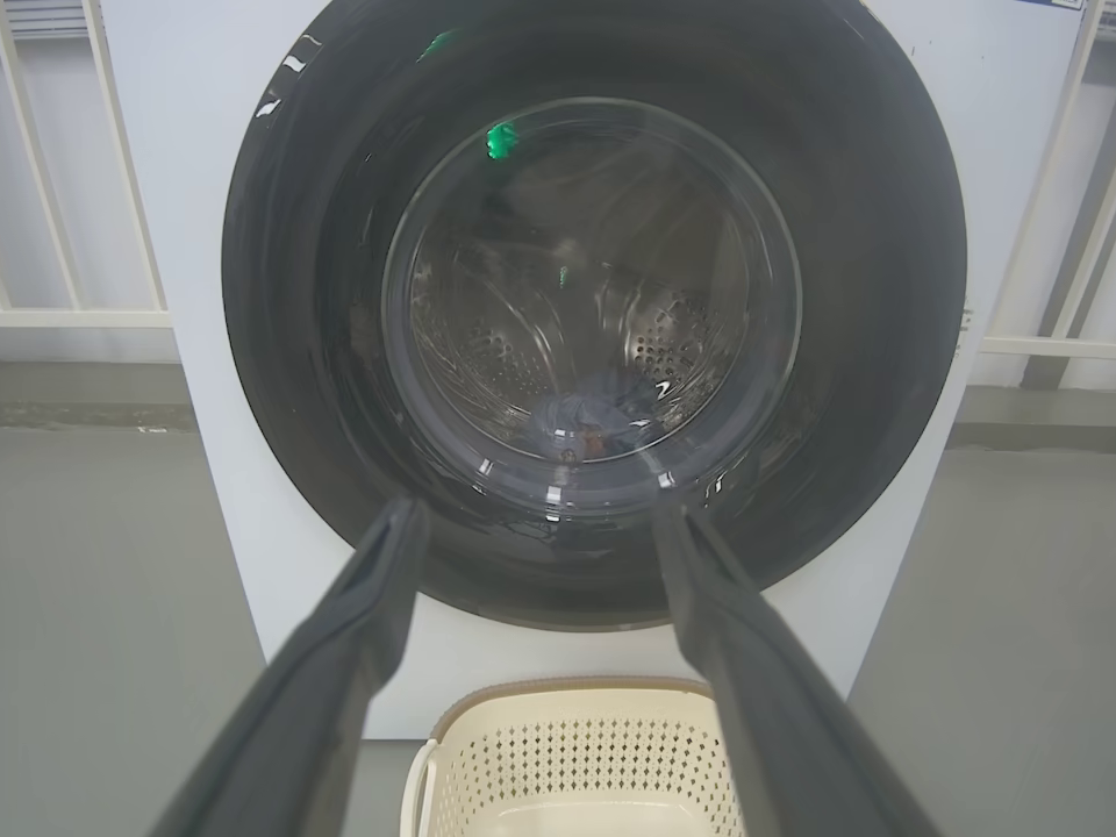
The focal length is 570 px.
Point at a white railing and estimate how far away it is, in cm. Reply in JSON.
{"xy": [12, 315], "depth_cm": 106.2}
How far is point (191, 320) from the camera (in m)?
0.383
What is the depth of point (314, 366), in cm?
38.2
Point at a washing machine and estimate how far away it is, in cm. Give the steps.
Pixel: (585, 242)
Opposite edges: (185, 369), (967, 369)
Span in the image = 967 − 185 = 782 px
Physical span ≈ 56.4 cm
Depth = focal length × physical span ÷ span in the image = 570 × 56.4 ÷ 782 = 41.1 cm
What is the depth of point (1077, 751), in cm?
56.3
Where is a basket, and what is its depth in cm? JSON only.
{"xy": [559, 757], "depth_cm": 51.4}
